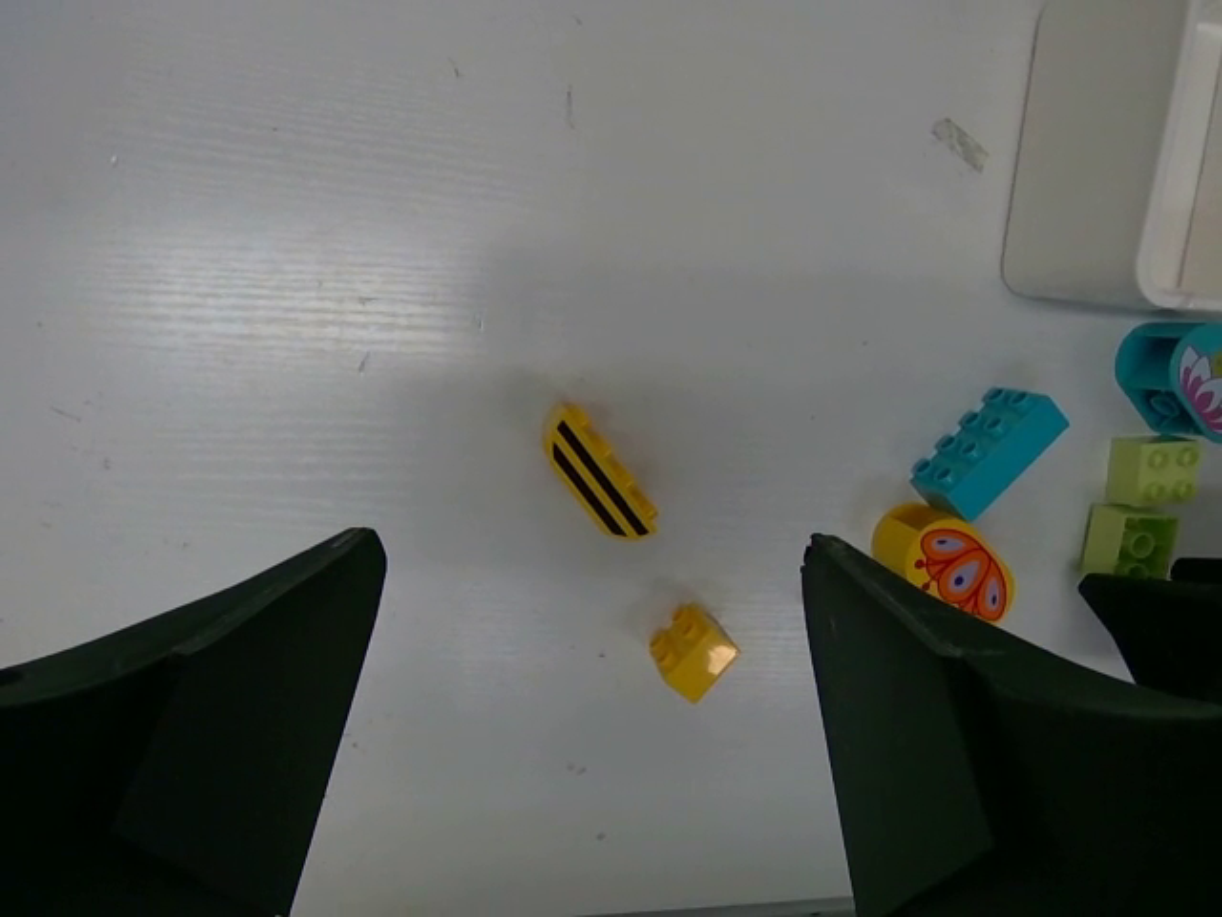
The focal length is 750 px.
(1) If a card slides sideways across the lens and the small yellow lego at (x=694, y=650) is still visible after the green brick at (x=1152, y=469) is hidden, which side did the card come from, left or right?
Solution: Right
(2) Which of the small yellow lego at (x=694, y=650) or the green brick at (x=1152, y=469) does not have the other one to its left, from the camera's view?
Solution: The small yellow lego
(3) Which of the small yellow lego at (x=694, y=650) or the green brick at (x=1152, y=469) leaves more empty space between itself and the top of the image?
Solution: The small yellow lego
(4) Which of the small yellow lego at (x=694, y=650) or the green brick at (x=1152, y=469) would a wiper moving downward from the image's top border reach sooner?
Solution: The green brick
